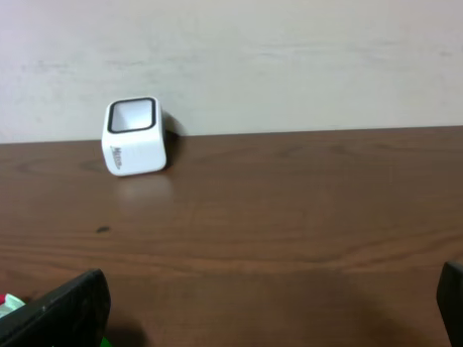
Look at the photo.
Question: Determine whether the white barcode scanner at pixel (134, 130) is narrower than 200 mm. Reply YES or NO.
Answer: YES

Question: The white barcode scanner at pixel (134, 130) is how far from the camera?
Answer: 481 mm

